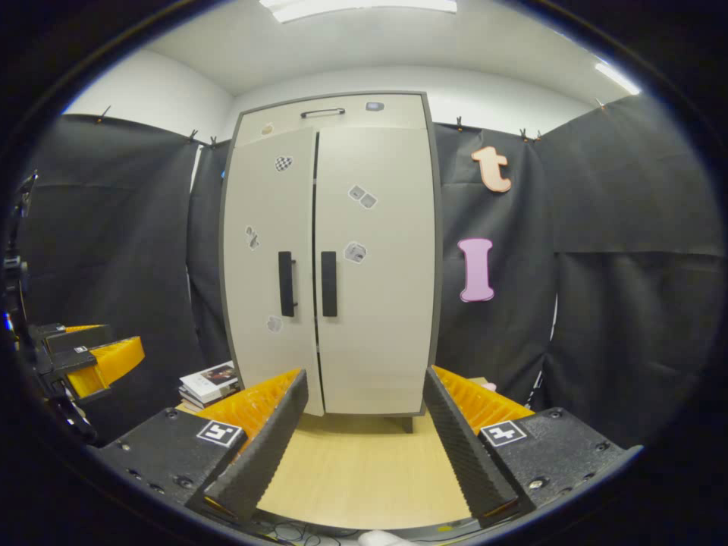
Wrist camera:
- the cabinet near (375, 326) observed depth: 497 mm
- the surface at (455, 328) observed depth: 1036 mm
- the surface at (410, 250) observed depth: 486 mm
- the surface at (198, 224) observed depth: 984 mm
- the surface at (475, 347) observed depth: 1027 mm
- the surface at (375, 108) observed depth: 476 mm
